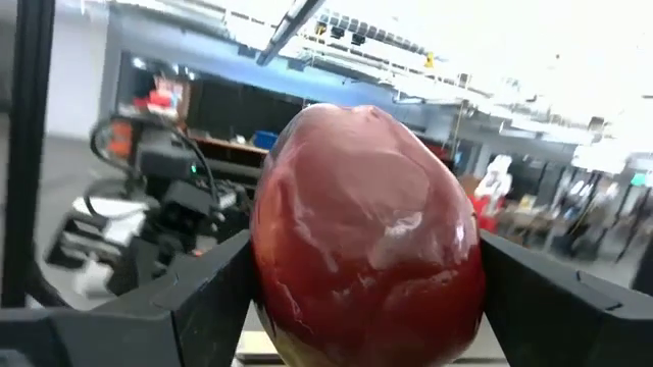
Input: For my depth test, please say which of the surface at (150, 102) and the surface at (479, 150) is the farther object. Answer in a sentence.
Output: The surface at (479, 150) sits farther back.
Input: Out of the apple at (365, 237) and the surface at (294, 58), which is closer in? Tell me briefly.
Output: The apple at (365, 237), it seems.
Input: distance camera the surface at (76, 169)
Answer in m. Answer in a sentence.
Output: It's about 4.25 m away.
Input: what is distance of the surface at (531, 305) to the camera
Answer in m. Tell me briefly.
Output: Close to 0.07 m.
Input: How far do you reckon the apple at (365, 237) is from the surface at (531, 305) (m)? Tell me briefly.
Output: Around 0.04 m.
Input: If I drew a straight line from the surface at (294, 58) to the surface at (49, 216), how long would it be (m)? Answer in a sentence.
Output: My estimate is 3.46 m.
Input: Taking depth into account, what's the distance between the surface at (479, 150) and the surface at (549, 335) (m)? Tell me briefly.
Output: approx 5.42 m
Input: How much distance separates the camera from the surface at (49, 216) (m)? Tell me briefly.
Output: Somewhere near 3.03 m.
